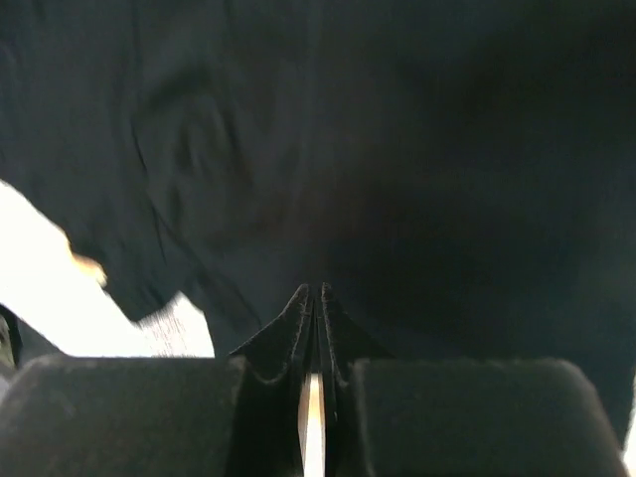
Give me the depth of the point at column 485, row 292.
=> 14.0 centimetres
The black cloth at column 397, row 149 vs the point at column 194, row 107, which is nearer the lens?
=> the black cloth at column 397, row 149
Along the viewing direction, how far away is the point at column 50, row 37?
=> 19.3 centimetres
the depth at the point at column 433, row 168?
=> 13.2 centimetres
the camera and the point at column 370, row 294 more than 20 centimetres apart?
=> no
